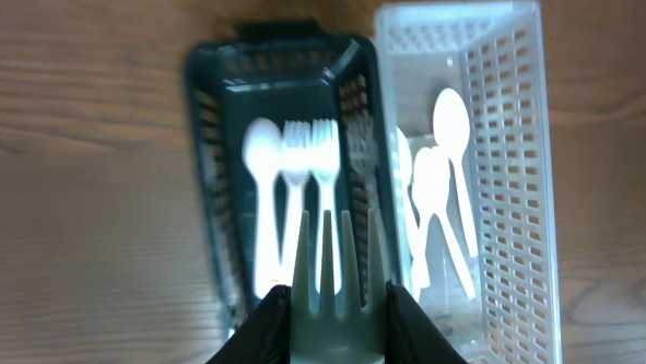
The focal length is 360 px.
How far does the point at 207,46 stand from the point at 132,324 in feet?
0.81

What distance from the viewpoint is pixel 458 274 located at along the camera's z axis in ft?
1.17

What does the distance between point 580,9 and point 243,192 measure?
39.3 centimetres

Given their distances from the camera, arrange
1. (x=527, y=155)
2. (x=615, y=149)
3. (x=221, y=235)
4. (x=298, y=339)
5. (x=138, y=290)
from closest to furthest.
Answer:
1. (x=298, y=339)
2. (x=221, y=235)
3. (x=527, y=155)
4. (x=138, y=290)
5. (x=615, y=149)

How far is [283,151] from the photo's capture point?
0.31 metres

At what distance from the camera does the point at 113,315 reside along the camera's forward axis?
0.31m

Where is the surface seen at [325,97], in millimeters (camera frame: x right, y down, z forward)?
(2, -76, 319)

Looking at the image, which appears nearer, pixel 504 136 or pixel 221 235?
pixel 221 235

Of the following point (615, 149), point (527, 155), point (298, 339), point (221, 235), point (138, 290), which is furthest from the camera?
point (615, 149)

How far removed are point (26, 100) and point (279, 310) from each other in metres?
0.32

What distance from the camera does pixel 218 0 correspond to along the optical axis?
301mm

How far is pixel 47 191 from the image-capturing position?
0.958 ft

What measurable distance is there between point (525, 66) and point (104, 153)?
0.34 m

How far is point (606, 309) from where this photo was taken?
0.40 m

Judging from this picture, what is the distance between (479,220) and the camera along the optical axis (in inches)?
13.65

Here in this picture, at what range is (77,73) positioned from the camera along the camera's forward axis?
0.29 m

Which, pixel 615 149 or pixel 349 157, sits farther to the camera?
pixel 615 149

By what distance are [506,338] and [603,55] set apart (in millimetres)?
316

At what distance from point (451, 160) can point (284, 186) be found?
0.533ft

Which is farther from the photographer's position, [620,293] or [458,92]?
[620,293]

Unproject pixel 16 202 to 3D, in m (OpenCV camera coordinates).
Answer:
(-0.246, 0.017, 0.289)

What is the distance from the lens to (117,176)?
300mm

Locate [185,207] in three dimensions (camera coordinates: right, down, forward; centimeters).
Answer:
(-11.9, 2.2, 31.1)
